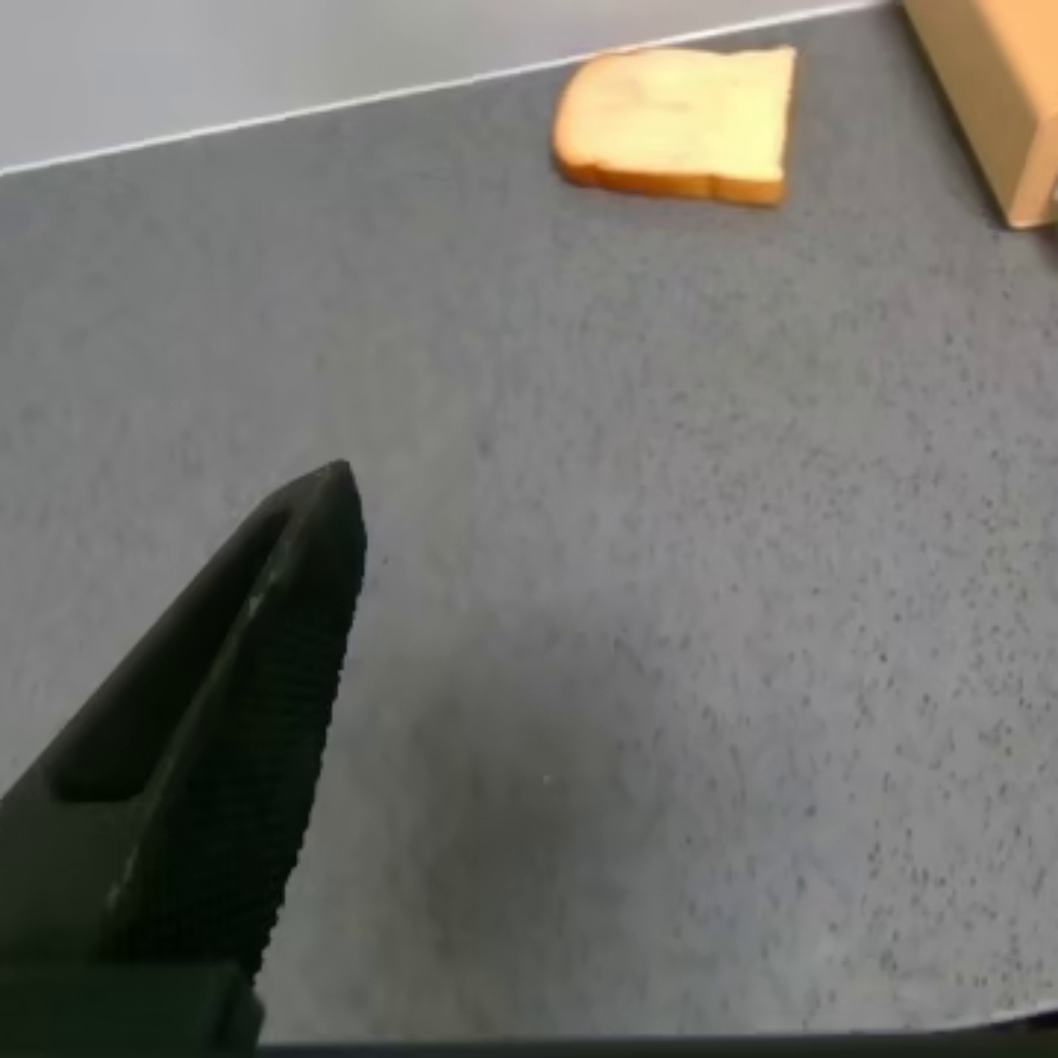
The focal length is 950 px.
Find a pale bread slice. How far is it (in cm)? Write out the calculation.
Pixel: (671, 113)
Edges: (558, 108), (787, 127)
Size in pixels = √((787 - 558)² + (127 - 108)²) = 230 px
True size ≈ 13.0 cm
Depth = focal length · true size / size in pixels = 950 · 13.0 / 230 = 53.7 cm
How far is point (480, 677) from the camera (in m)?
0.410
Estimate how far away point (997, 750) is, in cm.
37.9
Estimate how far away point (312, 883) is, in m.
0.376
